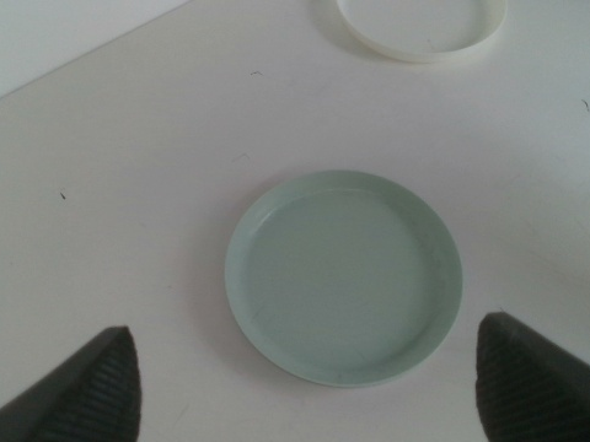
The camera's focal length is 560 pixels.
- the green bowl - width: 0.194m
